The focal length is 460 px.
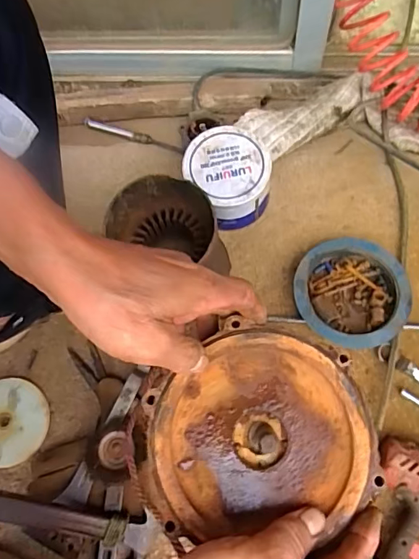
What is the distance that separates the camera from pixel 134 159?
728 mm

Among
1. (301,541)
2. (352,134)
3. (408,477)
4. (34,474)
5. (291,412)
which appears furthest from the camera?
(352,134)

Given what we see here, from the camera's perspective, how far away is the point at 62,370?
0.660m

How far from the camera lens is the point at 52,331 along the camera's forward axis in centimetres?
67.7

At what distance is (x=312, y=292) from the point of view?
0.642 meters

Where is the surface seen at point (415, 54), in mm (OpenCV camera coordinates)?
(349, -381, 759)

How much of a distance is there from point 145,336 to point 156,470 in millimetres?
111

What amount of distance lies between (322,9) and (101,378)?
1.986 feet

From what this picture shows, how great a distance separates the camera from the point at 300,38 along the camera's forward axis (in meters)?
0.695

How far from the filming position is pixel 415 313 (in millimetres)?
634

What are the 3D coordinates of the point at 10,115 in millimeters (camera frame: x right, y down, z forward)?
(-133, -110, 306)

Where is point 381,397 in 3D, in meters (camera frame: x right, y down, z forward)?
(0.225, 0.153, 0.611)

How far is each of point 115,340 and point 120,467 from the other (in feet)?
1.335

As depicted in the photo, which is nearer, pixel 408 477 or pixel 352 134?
pixel 408 477

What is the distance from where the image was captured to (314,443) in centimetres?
31.6

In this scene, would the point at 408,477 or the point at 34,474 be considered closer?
the point at 408,477

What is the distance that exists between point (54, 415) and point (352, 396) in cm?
46.6

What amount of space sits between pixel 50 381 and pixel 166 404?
1.288 ft

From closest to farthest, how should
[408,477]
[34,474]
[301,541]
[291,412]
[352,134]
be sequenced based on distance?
[301,541]
[291,412]
[408,477]
[34,474]
[352,134]

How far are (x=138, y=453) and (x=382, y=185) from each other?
1.655 feet

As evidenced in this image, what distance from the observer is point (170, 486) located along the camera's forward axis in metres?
0.308

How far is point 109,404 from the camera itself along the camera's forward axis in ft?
2.051

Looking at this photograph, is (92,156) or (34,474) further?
(92,156)
